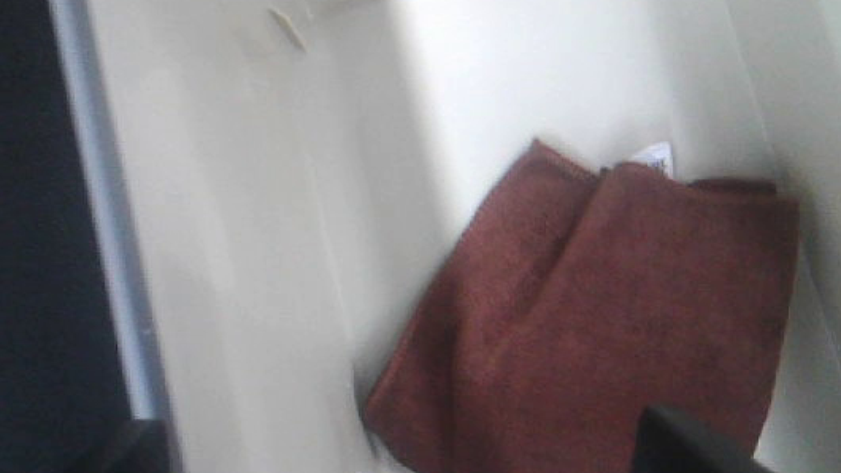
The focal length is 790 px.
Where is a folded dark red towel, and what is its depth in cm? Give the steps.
Pixel: (584, 357)
Edge pixels: (421, 298), (775, 372)
Span in the image = sqrt((775 - 421)^2 + (372 - 298)^2) = 362 px
Real span ≈ 15.3 cm
Depth = focal length * real span / span in the image = 790 * 15.3 / 362 = 33.4 cm
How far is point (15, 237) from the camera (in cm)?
41.5
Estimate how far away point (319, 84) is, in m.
0.40
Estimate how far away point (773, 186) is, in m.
0.36
